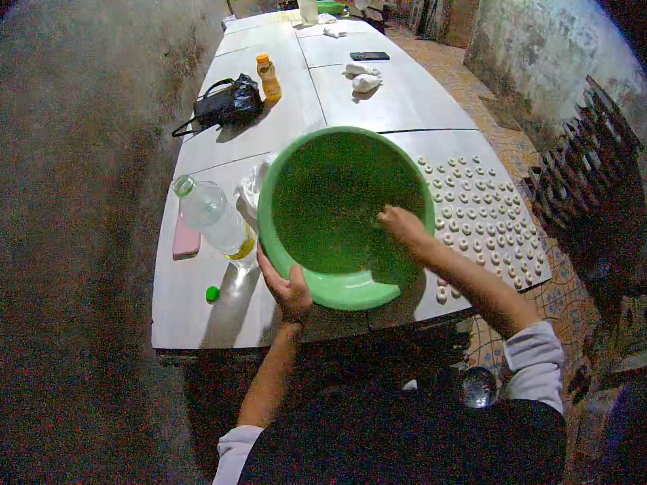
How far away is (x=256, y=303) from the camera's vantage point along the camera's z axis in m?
0.471

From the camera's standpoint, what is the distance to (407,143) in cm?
61.1

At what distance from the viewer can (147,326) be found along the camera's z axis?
45.5 centimetres

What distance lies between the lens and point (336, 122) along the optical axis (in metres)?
0.662

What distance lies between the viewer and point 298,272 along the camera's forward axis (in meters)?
0.346

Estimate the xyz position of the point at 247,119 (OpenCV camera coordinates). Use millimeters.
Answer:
(-238, -400, 703)

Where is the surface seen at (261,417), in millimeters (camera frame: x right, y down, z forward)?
(-97, 287, 323)

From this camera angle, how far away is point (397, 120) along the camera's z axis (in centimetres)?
65.9

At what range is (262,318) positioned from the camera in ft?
1.511

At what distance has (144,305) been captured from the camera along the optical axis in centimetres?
47.1

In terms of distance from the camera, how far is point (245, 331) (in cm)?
45.2

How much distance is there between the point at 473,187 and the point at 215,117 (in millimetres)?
823

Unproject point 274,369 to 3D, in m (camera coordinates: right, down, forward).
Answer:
(-0.071, 0.191, 0.335)
